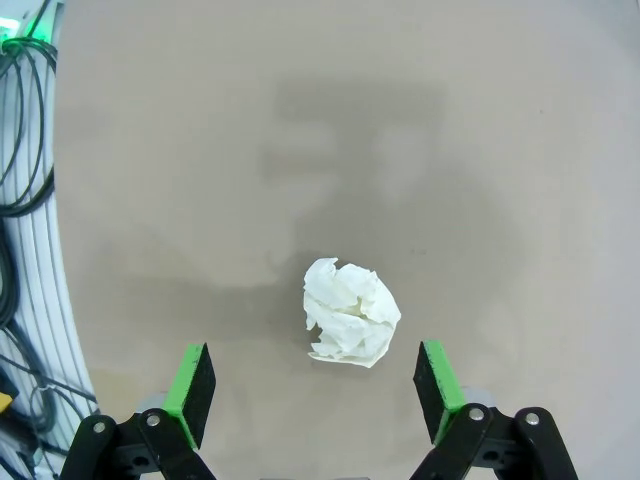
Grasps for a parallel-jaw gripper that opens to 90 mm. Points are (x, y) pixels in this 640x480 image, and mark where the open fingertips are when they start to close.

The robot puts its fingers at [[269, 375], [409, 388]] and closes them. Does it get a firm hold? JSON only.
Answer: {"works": false, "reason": "misses"}

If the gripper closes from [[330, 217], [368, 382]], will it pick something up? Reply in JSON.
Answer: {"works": true}

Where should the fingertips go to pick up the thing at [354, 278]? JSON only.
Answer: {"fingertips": [[286, 312], [421, 302]]}

